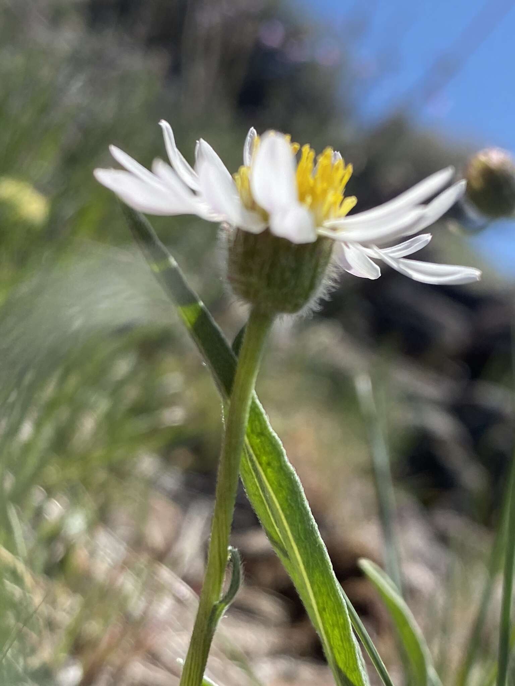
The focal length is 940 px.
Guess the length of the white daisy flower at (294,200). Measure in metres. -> 0.034 m
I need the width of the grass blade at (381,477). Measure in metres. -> 0.002 m
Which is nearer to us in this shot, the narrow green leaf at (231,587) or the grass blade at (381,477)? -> The narrow green leaf
